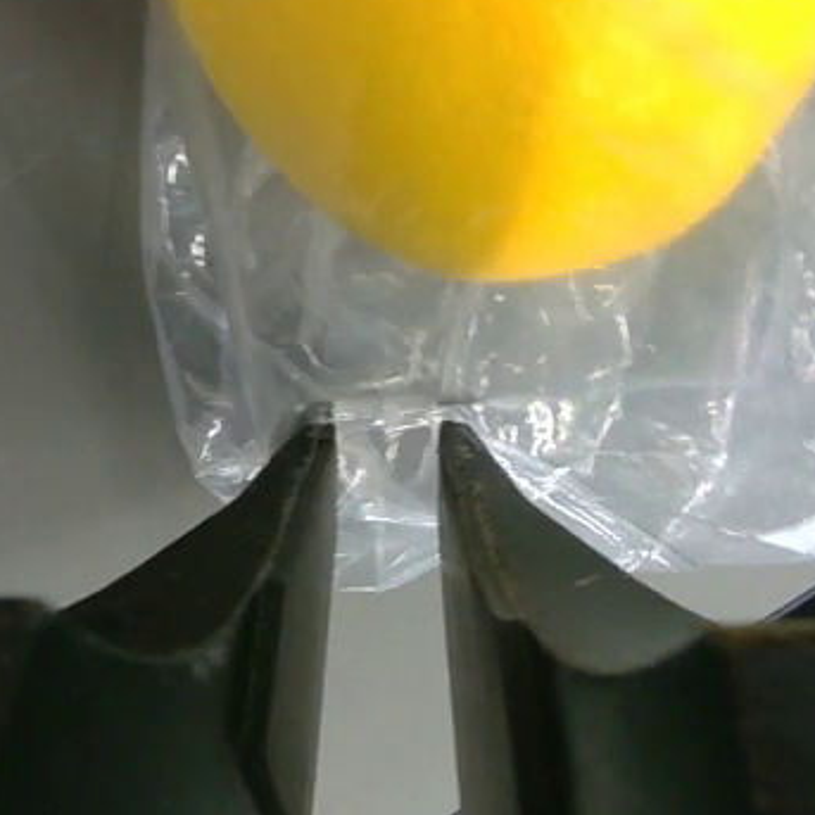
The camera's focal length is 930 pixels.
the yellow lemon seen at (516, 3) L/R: right
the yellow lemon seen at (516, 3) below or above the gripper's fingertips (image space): above
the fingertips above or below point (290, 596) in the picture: above
